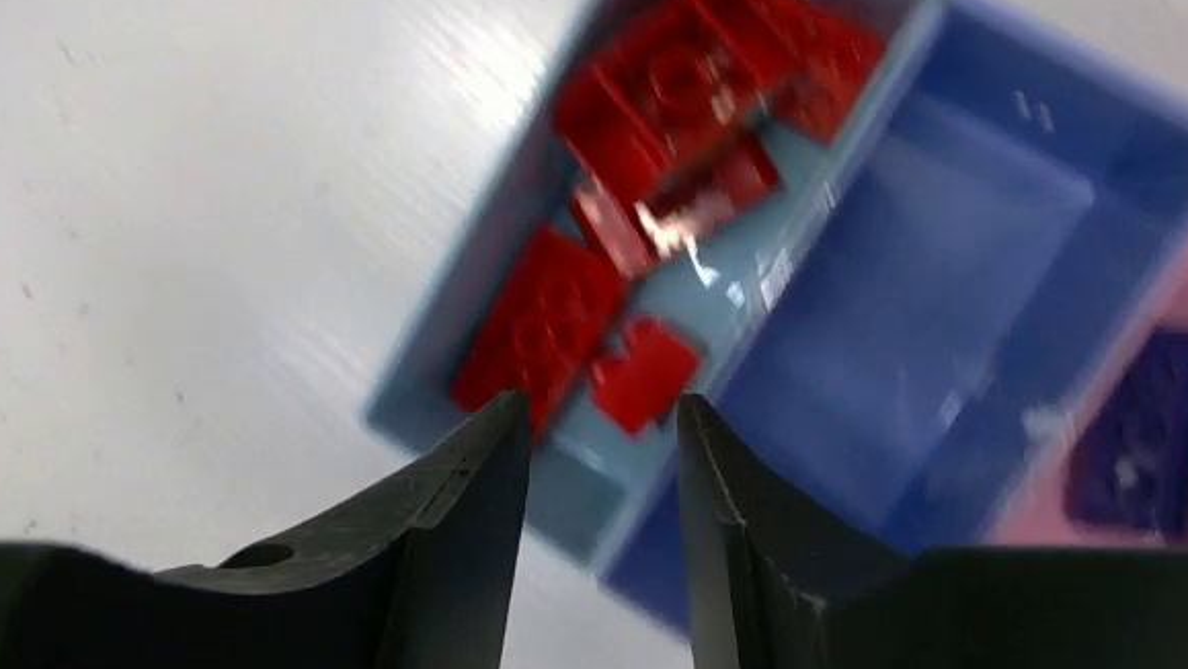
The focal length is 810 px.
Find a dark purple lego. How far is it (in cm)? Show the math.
Location: (1135, 462)
Edges: (1126, 525), (1158, 331)
Apparent size = sqrt((1158 - 1126)**2 + (525 - 331)**2) = 197 px
True size ~ 5.8 cm
Depth = focal length * true size / apparent size = 810 * 5.8 / 197 = 23.8 cm
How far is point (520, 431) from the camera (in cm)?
14.0
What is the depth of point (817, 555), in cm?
7.6
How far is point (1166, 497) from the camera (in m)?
0.23
